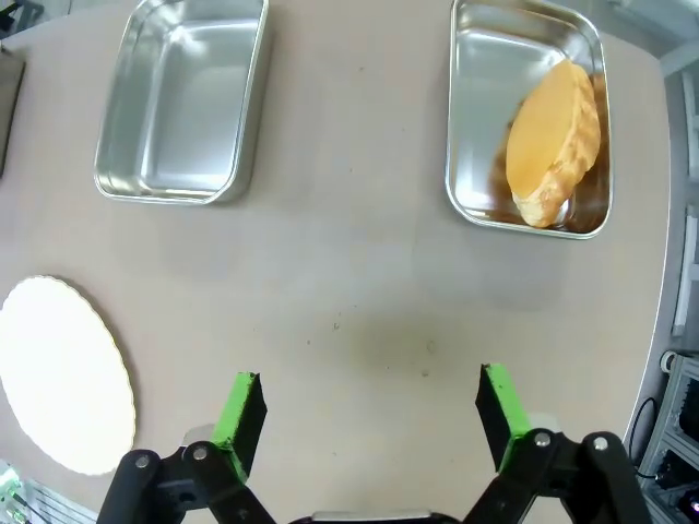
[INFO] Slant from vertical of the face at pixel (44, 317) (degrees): 86
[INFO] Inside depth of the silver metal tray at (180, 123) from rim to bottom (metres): 0.054
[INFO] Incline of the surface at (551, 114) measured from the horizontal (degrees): 63
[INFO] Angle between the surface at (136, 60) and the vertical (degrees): 9
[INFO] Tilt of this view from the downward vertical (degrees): 5
